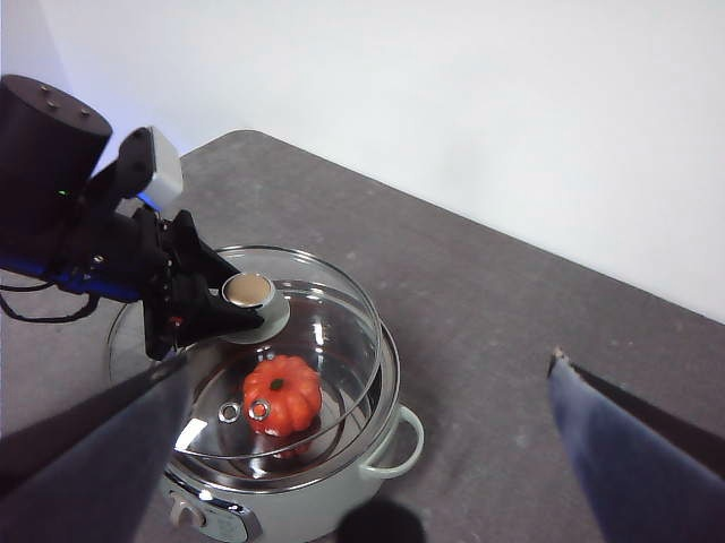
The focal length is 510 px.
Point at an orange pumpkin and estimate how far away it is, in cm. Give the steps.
Location: (283, 396)
Endpoints: (282, 355), (282, 436)
Apparent span = 436 - 355 = 81 px
True span ≈ 7.8 cm
Depth = focal length · true span / apparent span = 510 · 7.8 / 81 = 49.1 cm
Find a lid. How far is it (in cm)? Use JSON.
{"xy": [318, 338], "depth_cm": 56.2}
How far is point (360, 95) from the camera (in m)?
0.88
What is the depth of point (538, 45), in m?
0.67
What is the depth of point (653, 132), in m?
0.65
